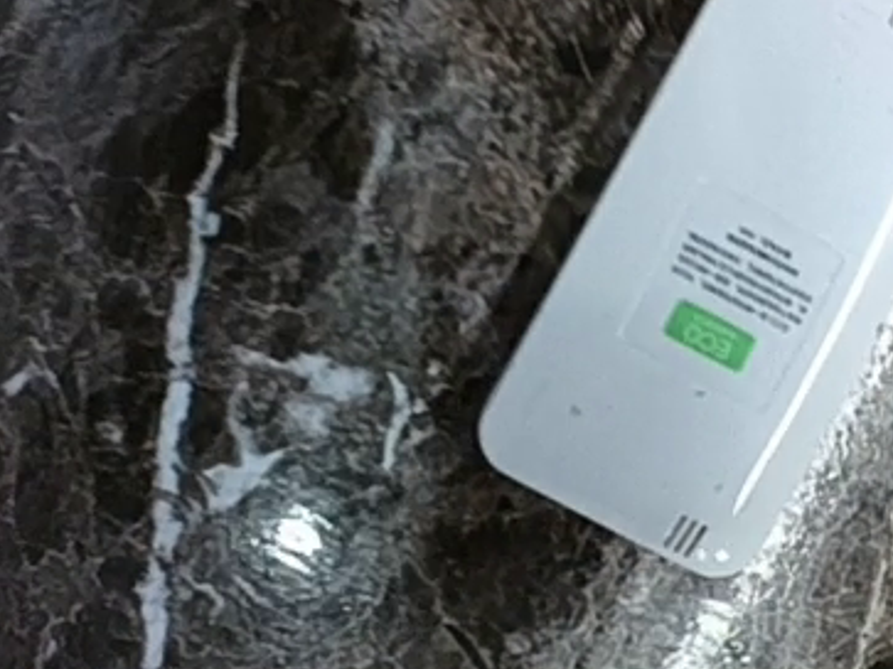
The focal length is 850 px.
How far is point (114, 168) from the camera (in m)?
0.160
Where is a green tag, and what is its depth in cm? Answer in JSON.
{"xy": [697, 328], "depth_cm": 13.7}
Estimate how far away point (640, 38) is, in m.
0.155
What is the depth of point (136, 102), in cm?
15.9
